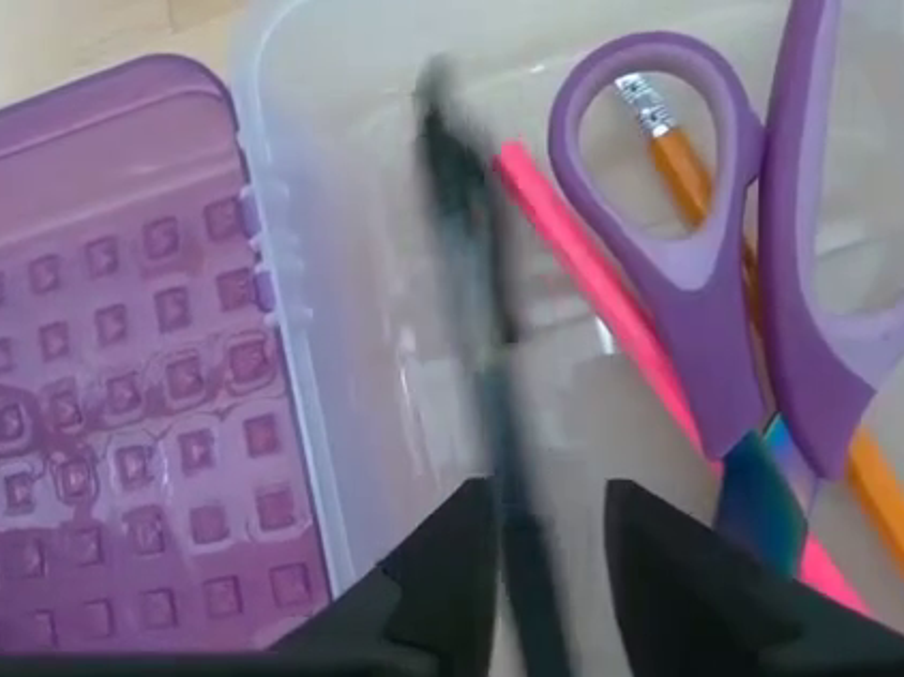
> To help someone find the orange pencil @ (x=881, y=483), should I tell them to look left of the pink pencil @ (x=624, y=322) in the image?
No
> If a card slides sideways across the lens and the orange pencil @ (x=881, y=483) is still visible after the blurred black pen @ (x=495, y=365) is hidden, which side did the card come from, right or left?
Left
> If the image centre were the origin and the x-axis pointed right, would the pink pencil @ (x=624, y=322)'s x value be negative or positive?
Positive
